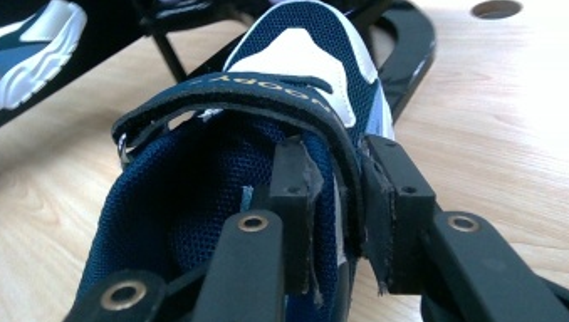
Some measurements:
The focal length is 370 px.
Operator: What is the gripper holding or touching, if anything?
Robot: The gripper's jaws are closed around the side of the navy shoe, by its strap.
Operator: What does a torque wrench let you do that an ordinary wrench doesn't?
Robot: It lets you tighten a bolt or nut to a specific torque.
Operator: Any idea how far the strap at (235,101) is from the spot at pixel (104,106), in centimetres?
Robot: 45 cm
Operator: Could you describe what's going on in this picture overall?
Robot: A dark gripper is positioned over a navy blue and white shoe with a strap across it. The shoe is on a light wood-look surface, with some glossy black framework behind it. Part of another blue and white shoe shows at the upper left.
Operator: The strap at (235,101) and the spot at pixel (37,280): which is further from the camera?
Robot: the spot at pixel (37,280)
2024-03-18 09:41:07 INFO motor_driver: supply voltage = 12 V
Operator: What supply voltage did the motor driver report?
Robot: The motor driver reported a supply voltage of 12 V.
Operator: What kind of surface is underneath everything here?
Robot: A light wood-look surface
